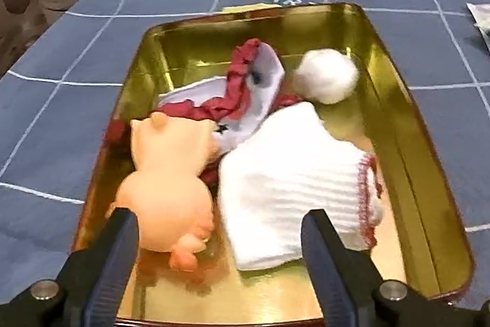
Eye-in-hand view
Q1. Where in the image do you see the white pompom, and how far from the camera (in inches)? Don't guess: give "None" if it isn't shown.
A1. column 328, row 76, 10 in

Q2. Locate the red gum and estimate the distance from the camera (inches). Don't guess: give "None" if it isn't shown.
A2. None

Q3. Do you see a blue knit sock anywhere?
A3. no

